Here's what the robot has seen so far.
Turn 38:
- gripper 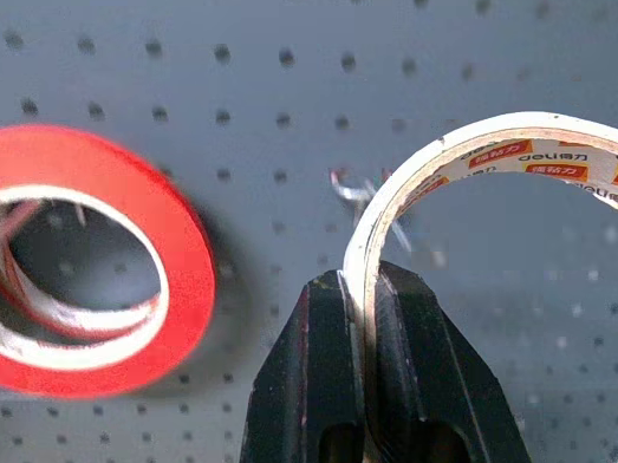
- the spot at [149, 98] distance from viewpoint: 0.190m
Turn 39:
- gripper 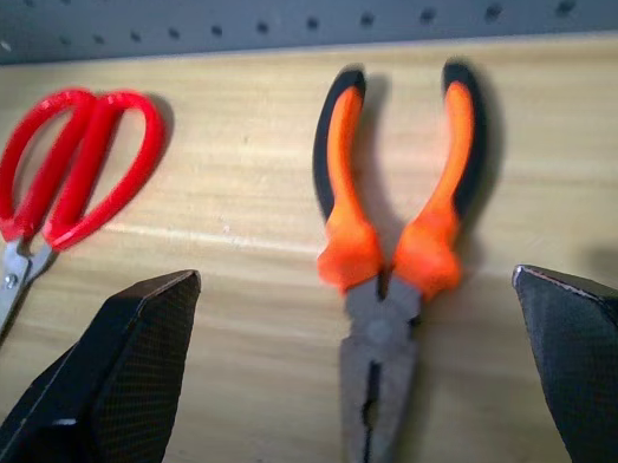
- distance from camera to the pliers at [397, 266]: 0.142m
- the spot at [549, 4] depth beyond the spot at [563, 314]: 0.088m
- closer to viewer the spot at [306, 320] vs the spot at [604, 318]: The spot at [604, 318]
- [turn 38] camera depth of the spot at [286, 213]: 0.218m
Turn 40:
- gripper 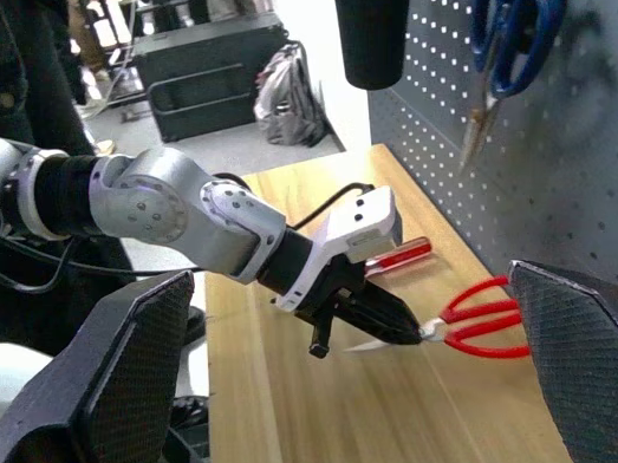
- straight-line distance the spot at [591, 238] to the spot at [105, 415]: 0.350m
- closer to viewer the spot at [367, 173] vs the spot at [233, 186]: The spot at [233, 186]
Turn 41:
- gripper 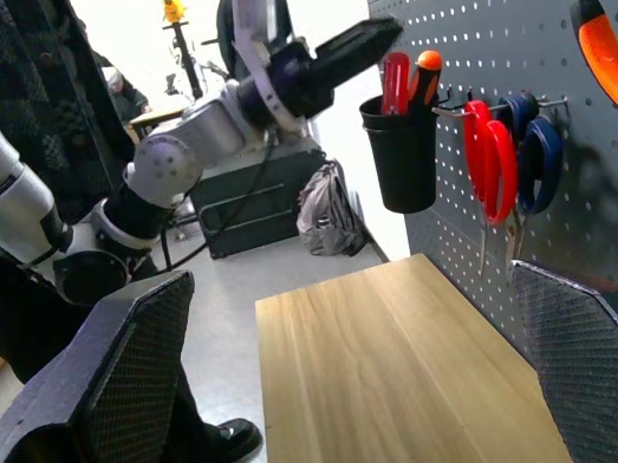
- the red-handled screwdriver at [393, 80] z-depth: 0.424m
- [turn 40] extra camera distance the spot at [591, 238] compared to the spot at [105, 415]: 0.266m
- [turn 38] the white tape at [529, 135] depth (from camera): 0.092m
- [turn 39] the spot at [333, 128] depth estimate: 0.171m
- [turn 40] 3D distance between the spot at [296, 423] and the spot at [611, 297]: 0.325m
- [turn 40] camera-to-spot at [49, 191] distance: 0.324m
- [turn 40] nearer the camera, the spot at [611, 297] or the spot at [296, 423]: The spot at [611, 297]
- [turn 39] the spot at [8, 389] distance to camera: 0.178m
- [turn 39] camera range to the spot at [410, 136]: 0.175m
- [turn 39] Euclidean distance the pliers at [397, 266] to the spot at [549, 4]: 0.115m
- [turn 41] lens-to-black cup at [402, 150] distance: 0.454m
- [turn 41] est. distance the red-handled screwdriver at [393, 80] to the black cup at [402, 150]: 0.066m
